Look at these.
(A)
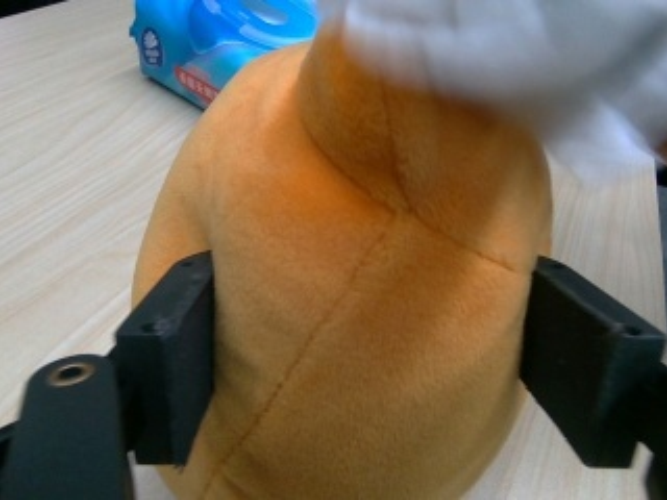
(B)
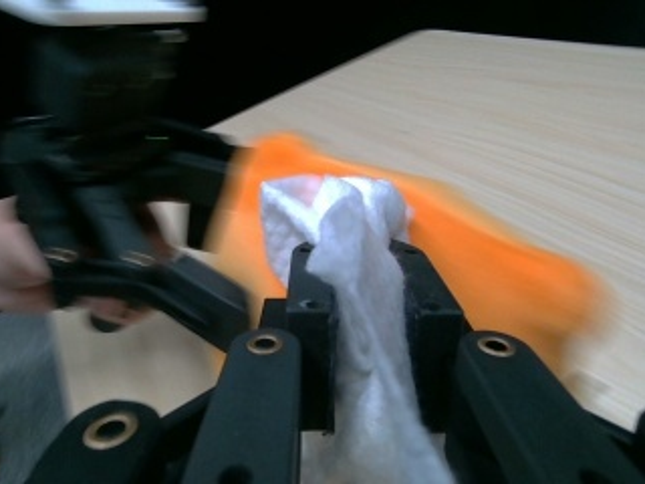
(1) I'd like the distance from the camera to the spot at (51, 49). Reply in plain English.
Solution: 15.1 cm or so.
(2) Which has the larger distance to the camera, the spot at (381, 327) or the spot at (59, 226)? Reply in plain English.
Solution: I'd go with the spot at (59, 226).
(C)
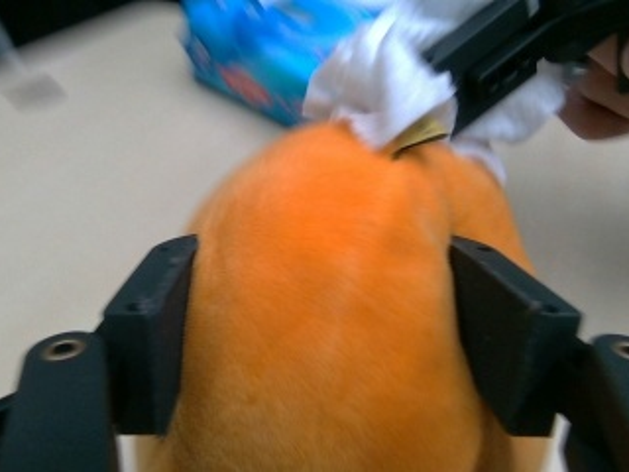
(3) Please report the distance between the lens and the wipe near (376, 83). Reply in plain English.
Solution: The depth is 10.9 cm.
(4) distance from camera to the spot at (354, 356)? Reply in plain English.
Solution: It's about 7.5 cm away.
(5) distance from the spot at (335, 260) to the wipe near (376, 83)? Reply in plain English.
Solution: Approximately 4.9 cm.
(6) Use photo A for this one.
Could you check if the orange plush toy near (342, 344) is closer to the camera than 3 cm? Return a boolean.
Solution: false
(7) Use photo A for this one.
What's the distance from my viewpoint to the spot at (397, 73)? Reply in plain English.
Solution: Maybe 6.4 cm.
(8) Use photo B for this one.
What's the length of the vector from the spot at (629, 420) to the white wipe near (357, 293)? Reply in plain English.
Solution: Best guess: 17.3 cm.
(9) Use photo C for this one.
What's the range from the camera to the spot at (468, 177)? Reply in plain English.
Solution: Estimated at 12.3 cm.
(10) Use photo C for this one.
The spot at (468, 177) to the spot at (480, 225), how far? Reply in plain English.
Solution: roughly 2.3 cm
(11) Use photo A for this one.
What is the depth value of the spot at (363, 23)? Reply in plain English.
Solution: I'd estimate 6.4 cm.
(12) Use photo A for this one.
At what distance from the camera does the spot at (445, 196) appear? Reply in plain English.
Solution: Looks like 7.1 cm.
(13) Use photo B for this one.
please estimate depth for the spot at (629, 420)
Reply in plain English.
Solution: Somewhere near 18.6 cm.
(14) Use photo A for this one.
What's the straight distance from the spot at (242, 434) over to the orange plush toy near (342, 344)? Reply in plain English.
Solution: Looks like 2.7 cm.
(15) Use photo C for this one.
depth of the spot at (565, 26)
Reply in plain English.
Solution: I'd estimate 11.0 cm.
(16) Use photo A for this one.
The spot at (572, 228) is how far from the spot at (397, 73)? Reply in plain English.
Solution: About 23.4 cm apart.
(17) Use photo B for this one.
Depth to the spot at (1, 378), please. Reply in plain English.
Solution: About 125.6 cm.
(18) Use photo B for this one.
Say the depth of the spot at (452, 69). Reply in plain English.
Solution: The camera is 52.7 cm from the spot at (452, 69).
